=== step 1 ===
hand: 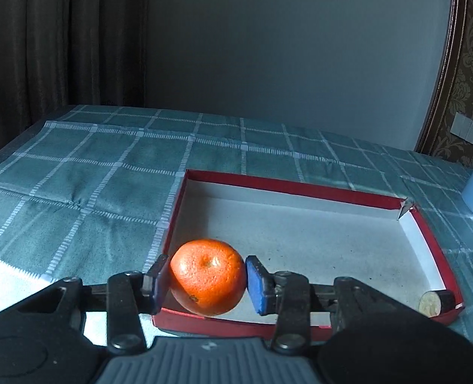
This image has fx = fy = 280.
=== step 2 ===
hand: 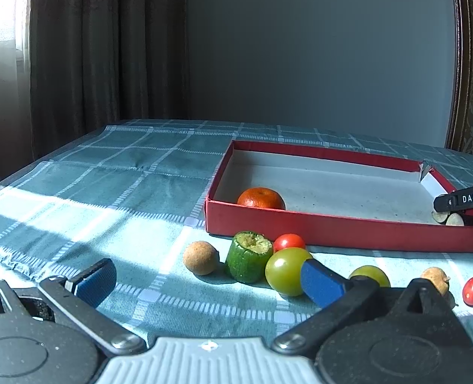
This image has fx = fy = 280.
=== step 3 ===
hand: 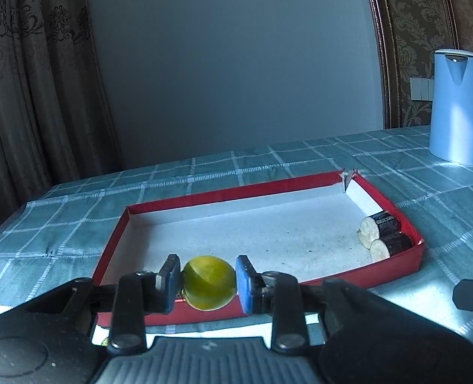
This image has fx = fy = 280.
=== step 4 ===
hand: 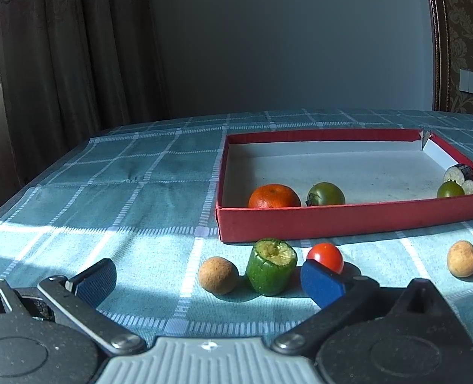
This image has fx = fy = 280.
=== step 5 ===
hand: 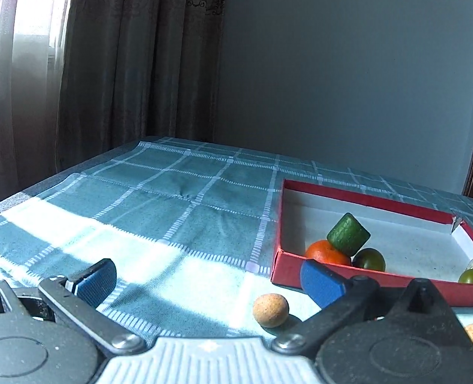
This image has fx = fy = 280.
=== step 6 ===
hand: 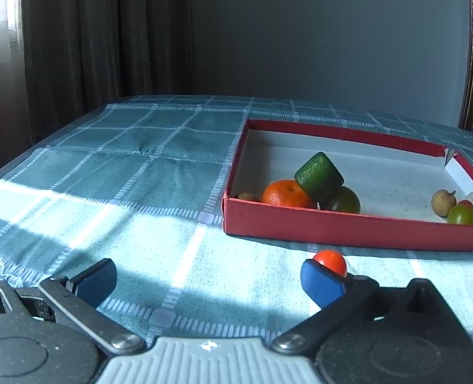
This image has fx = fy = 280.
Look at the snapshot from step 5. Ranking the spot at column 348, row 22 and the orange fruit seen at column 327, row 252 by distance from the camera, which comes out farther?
the spot at column 348, row 22
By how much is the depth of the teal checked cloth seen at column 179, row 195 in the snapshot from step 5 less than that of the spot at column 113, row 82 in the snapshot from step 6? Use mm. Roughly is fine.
427 mm
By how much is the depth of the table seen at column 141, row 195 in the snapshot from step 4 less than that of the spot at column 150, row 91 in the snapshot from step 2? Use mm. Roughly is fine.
823 mm
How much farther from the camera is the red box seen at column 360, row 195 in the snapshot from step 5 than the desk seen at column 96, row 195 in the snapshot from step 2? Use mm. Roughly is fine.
82 mm
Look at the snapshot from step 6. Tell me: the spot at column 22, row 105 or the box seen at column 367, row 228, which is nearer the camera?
the box seen at column 367, row 228
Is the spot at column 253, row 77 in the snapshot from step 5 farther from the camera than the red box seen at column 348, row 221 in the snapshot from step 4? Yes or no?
yes
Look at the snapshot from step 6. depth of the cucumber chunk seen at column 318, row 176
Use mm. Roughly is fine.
206 mm
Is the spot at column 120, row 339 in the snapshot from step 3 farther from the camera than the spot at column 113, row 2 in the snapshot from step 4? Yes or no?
no
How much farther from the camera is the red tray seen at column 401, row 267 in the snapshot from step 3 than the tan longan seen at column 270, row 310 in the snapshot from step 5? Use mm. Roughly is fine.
40 mm
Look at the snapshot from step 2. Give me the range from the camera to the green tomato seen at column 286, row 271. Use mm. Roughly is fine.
180 mm
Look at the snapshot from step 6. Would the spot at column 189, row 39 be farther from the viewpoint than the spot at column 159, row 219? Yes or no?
yes
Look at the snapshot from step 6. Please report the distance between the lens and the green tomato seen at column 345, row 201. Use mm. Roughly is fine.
216 mm
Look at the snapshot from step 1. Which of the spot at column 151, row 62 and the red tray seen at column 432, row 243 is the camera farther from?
the spot at column 151, row 62
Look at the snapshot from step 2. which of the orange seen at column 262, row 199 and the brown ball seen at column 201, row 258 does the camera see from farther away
the orange
